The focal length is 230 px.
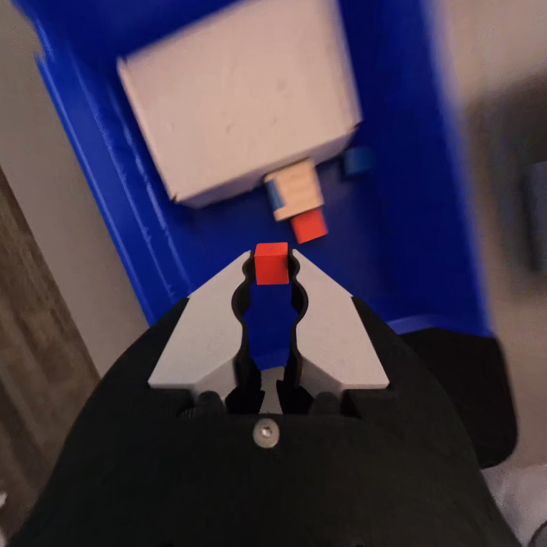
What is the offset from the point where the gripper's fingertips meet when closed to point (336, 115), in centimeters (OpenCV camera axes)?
(4.7, -10.2, 1.6)

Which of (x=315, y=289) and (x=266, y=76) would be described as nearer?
(x=315, y=289)

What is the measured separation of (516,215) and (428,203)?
0.470 feet

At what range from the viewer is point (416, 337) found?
235 millimetres

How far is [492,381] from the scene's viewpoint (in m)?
0.234

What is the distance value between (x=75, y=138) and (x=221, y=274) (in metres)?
0.132

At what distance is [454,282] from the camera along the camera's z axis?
15.8 cm

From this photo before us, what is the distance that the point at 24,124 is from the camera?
0.791 ft

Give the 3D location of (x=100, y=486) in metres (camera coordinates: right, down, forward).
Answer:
(-0.032, 0.040, 0.043)

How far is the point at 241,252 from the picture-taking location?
0.816 ft

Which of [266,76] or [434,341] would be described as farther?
[434,341]

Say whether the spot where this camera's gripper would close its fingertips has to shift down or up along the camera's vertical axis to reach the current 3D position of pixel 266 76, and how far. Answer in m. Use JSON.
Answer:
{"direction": "up", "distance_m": 0.129}

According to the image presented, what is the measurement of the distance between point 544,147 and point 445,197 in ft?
0.554

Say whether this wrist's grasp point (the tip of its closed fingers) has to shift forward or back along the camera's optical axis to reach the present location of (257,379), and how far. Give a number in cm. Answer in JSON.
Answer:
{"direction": "forward", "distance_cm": 10.1}

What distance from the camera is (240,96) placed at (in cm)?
17.1

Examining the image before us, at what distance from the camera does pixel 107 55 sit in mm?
171

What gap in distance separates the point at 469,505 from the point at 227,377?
59mm

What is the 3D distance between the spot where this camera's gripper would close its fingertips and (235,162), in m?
0.084

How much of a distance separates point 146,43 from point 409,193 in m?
0.226

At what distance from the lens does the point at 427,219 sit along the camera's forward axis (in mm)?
163

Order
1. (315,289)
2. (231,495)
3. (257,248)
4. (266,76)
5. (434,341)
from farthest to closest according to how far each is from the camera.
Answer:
(434,341) > (266,76) > (257,248) > (315,289) > (231,495)

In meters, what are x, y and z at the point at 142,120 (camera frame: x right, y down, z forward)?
(-0.102, -0.119, 0.178)

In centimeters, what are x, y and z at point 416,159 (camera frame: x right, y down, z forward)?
(9.7, -7.7, 15.4)

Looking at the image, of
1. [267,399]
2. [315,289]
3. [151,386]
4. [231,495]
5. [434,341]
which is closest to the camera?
[231,495]

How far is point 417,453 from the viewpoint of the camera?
0.050 metres

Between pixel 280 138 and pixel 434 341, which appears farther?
pixel 434 341

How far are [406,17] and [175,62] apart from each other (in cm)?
15.3
